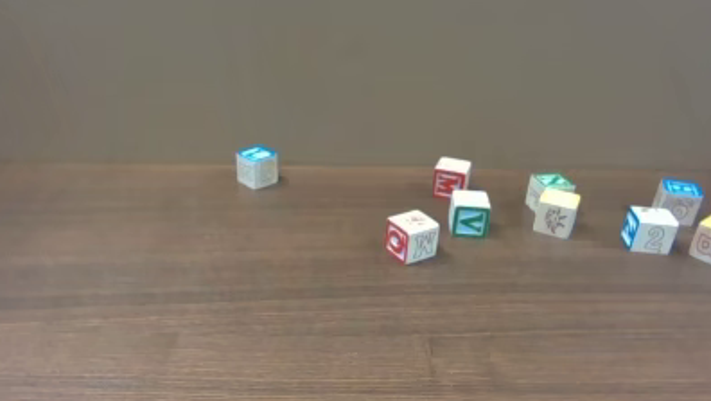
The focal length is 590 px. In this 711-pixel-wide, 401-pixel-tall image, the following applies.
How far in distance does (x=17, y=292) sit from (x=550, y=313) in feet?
1.248

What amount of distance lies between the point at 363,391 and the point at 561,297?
17.9 cm

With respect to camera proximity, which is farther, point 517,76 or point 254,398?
point 517,76

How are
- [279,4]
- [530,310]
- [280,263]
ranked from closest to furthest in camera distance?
1. [530,310]
2. [280,263]
3. [279,4]

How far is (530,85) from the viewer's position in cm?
60.6

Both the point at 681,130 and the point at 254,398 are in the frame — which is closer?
the point at 254,398

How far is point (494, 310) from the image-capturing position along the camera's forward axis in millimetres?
414

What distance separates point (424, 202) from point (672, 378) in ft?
0.853

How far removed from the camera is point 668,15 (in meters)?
0.583

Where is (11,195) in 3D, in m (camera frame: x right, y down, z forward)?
(-0.328, -0.005, 0.536)

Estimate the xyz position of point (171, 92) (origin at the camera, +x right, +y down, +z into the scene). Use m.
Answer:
(-0.187, -0.109, 0.588)

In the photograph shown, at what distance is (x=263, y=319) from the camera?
1.275ft

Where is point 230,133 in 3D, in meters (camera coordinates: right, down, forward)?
(-0.132, -0.069, 0.611)

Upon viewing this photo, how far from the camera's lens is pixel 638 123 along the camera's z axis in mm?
630

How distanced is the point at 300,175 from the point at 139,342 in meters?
0.280

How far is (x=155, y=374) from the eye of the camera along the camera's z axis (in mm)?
337

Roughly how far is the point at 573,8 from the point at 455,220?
245 millimetres

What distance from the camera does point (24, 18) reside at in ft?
1.799

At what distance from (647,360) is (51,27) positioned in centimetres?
57.7

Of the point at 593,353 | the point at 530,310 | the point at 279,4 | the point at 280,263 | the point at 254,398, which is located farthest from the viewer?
the point at 279,4

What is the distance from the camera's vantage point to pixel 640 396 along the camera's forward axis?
0.345m

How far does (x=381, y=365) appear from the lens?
355 mm

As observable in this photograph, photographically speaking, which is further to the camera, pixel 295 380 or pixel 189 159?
pixel 189 159
